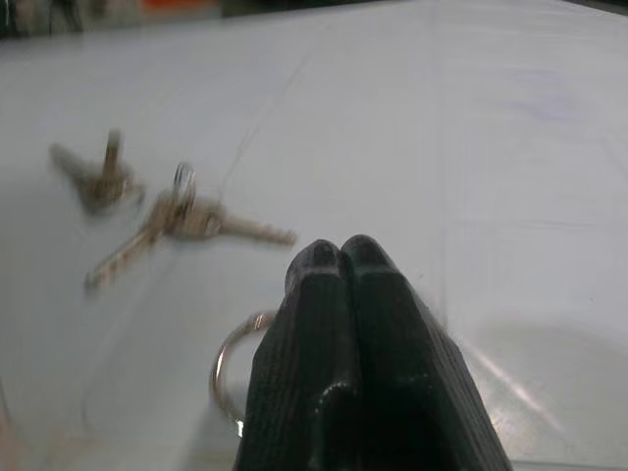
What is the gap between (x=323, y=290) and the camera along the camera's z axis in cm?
6.9

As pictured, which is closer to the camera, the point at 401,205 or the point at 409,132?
the point at 401,205

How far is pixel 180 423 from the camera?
0.11 meters

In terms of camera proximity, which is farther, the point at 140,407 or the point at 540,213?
the point at 540,213

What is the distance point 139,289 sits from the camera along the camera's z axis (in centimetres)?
14.4

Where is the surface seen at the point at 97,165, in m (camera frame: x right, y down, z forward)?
(-0.103, -0.032, 0.190)

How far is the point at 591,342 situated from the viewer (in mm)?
139

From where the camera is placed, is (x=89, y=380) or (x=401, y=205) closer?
(x=89, y=380)

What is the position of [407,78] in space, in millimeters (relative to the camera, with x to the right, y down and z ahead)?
(72, -117, 303)

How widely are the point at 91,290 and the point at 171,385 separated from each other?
0.05 m

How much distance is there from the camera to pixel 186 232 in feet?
0.52

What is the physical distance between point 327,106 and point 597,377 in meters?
0.20

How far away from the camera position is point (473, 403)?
0.204 ft

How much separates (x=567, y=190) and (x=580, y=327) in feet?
0.31

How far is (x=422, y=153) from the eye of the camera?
223mm

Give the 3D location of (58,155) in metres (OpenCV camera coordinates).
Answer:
(-0.125, -0.037, 0.195)

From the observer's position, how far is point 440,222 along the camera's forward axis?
0.596ft

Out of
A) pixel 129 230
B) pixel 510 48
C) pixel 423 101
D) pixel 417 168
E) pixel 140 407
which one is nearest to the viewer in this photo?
pixel 140 407

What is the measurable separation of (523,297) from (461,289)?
0.02 meters

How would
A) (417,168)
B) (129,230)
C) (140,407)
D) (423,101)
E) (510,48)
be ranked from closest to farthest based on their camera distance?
(140,407) < (129,230) < (417,168) < (423,101) < (510,48)

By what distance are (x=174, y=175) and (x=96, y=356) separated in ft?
0.30

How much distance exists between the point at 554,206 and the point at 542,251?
0.04 metres

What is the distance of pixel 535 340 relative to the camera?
0.14 m
